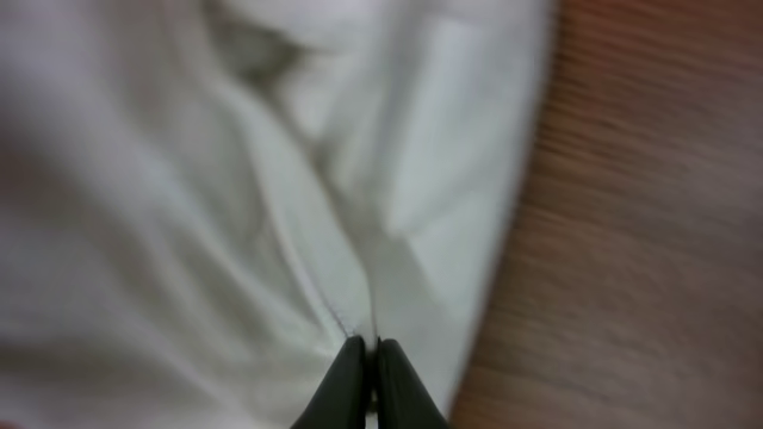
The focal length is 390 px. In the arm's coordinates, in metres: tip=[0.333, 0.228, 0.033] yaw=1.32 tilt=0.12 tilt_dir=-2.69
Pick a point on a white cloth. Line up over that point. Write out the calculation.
White cloth: pixel (179, 215)
Where the gripper would land: (389, 265)
Error right in the image ~ -0.079 m
Error up in the image ~ 0.017 m
Image right, in the arm's axes = (cos(yaw), sin(yaw)) = (cos(1.32), sin(1.32)) = (0.248, 0.969)
Image up, in the arm's axes = (-sin(yaw), cos(yaw)) = (-0.969, 0.248)
Move = error right * image right + error up * image up = -0.079 * (0.248, 0.969) + 0.017 * (-0.969, 0.248) = (-0.036, -0.072) m
Target = tip + move = (0.333, 0.228) + (-0.036, -0.072) = (0.297, 0.156) m
Distance to move = sqrt((-0.036)**2 + (-0.072)**2) = 0.080 m
Already lined up (within 0.02 m)? 0.080 >= 0.02, so no
